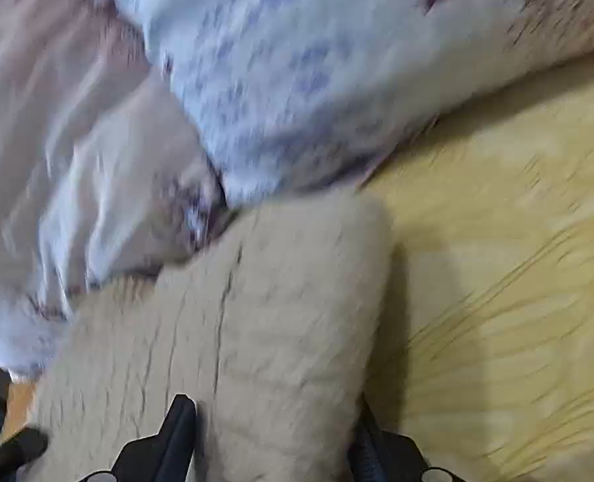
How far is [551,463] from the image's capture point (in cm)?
8.2

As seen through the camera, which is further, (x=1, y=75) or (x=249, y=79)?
(x=1, y=75)

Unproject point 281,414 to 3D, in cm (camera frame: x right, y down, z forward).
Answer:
(-0.4, 4.6, 10.2)

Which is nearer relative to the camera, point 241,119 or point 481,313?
point 481,313

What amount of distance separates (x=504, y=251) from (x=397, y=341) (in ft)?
0.162

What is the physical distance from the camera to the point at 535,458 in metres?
0.086

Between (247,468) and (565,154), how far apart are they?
0.152 m

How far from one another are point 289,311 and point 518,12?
143 millimetres

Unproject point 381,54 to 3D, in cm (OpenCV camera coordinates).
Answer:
(3.5, -7.7, 15.3)

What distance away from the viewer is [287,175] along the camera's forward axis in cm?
21.0

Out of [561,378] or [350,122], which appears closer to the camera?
[561,378]

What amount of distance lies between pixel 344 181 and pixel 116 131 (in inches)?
6.17

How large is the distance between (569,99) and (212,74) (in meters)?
0.164

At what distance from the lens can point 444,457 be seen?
4.12 inches

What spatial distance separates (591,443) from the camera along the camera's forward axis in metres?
0.078

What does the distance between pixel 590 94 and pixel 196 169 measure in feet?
0.746

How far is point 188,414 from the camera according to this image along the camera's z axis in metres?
0.117

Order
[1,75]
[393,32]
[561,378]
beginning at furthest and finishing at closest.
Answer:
[1,75] > [393,32] > [561,378]

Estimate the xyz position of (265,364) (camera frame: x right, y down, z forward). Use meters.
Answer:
(-0.009, 0.036, 0.117)

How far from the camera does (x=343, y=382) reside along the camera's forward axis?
0.102m

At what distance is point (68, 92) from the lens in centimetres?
23.7

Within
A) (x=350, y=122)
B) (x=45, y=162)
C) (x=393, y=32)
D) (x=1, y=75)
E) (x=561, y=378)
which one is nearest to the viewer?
(x=561, y=378)

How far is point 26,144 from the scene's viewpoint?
0.819 feet
